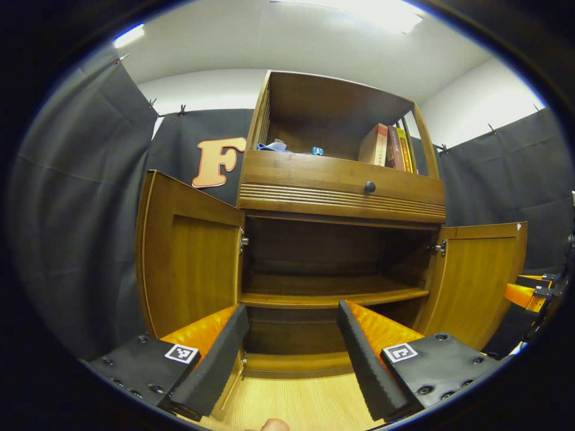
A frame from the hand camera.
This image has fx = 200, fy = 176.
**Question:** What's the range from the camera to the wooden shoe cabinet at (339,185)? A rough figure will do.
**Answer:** ~16 inches.

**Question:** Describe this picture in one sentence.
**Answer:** A two-fingered gripper faces a brown wooden cabinet with its two lower doors open, a closed drawer above them, and some books on the upper shelf, with a letter F hanging on the dark curtain behind.

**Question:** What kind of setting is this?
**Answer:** It is an indoor space with dark curtains around it, white walls above them and lights on the ceiling.

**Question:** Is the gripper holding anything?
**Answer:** No, the gripper's fingers are apart with nothing held between them.

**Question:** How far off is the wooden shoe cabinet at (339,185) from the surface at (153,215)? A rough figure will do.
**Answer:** ~15 inches.

